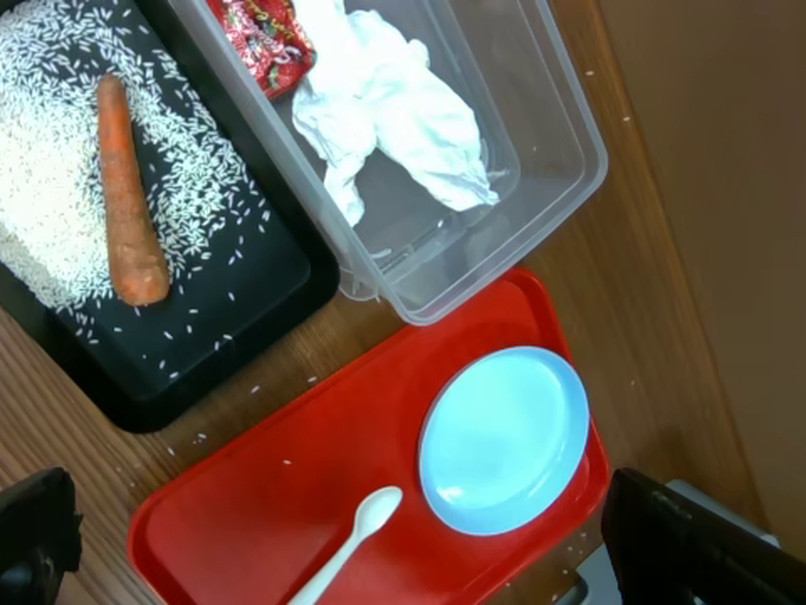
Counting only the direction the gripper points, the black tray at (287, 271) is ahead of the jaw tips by 31.2cm.
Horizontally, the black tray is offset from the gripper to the left.
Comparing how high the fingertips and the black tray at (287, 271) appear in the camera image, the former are lower.
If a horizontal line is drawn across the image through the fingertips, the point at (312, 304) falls above it.
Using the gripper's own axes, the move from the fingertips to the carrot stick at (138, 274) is 13.0cm to the left, 6.2cm down and 24.5cm forward.
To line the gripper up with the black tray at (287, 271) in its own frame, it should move 4.3cm to the left and 8.8cm down.
